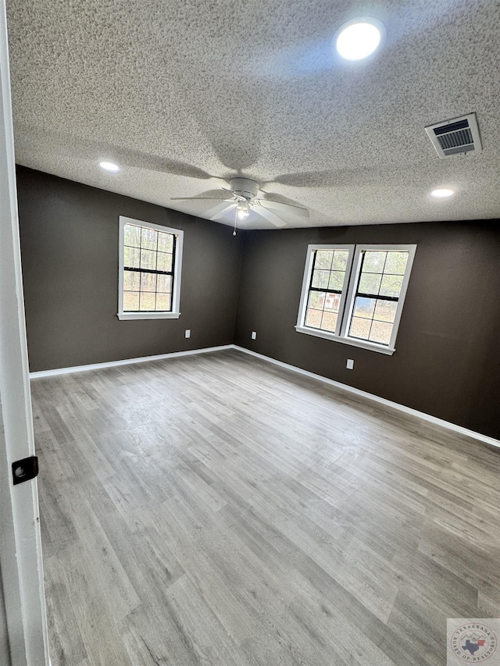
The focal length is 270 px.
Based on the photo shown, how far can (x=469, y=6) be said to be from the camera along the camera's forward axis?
0.85 m

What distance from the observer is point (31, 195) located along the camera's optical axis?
300cm

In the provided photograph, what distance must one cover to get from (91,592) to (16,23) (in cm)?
250

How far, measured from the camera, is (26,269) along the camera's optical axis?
3102mm

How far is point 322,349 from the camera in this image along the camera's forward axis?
14.2 feet

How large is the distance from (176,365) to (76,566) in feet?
10.2

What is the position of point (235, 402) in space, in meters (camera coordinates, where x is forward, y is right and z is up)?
(3.28, -0.18, -0.86)

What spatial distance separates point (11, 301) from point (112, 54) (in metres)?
1.39

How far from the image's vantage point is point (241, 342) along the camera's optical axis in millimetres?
5613

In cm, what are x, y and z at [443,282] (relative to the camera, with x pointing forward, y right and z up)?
(321, 234, 61)

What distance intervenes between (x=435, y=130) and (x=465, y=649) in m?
2.57

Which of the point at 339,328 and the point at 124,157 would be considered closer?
the point at 124,157

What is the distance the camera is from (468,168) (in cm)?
183

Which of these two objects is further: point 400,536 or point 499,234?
point 499,234

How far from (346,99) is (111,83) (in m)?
1.23

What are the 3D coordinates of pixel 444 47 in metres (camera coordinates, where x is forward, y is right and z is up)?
(1.00, 0.73, 1.08)

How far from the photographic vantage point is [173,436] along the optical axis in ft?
8.09

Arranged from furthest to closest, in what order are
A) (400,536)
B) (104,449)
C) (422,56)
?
(104,449)
(400,536)
(422,56)

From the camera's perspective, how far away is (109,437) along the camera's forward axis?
234 cm

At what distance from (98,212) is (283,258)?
2.90 m

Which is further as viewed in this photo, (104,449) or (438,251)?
(438,251)

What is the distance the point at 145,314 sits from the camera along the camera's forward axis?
4.21 metres

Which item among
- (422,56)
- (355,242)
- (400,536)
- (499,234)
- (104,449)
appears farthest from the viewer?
(355,242)
